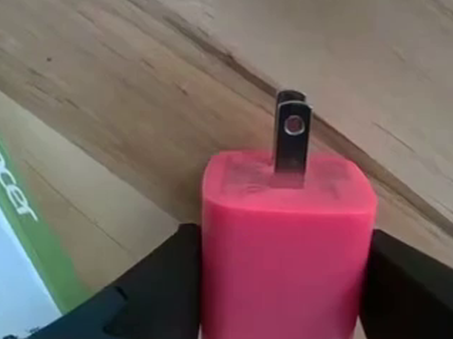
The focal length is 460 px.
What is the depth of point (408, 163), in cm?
10.6
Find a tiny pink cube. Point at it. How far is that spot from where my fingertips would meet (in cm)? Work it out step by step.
Where the fingertips would meet: pixel (285, 239), depth: about 10.9 cm
Tiny pink cube: pixel (284, 267), depth: about 8.2 cm
Forward = object depth - fingertip depth = 8.2 - 10.9 = -2.7 cm
Right of the fingertips: about -0.3 cm
Down from the fingertips: about 0.0 cm
Total distance = sqrt(forward^2 + right^2 + down^2) = sqrt((-2.7)^2 + (-0.3)^2 + 0.0^2) = 2.7 cm
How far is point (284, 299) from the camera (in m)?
0.084
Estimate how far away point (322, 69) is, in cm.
10.2
